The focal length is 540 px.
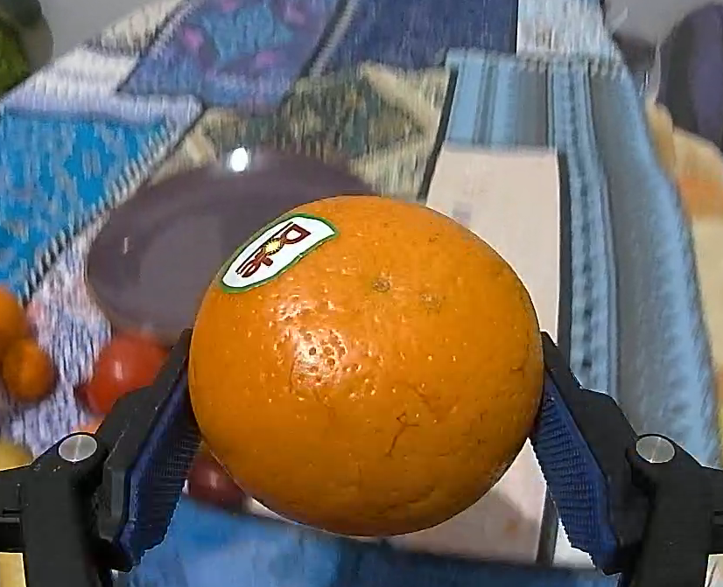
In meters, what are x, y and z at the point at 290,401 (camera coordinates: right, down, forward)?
(-0.011, 0.017, 0.082)

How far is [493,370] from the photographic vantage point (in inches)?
3.38

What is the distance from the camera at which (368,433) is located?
80 millimetres

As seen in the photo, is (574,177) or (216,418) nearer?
(216,418)

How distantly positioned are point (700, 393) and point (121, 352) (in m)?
0.284

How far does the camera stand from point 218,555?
0.689 feet

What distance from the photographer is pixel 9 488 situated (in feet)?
0.229

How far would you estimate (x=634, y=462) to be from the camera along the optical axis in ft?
0.239

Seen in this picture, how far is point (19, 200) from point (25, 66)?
1.433 meters

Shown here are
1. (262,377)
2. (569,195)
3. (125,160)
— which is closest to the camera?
(262,377)

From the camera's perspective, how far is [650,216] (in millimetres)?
308

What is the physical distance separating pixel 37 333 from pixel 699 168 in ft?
1.789

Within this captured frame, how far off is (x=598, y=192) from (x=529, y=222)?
0.056 meters

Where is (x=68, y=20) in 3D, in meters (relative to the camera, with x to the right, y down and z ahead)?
(-0.909, -0.801, 1.327)

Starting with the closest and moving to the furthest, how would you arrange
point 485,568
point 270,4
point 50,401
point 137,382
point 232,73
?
point 485,568 → point 137,382 → point 50,401 → point 232,73 → point 270,4

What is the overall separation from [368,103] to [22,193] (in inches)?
12.32

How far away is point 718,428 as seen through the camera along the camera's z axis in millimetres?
219

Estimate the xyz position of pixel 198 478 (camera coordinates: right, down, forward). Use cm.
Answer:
(-7.2, 8.4, 22.5)

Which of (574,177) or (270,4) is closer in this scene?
(574,177)

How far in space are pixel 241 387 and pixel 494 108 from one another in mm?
404

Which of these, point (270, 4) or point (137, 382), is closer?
point (137, 382)

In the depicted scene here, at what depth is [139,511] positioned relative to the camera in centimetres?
7.2

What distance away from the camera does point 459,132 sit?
415mm
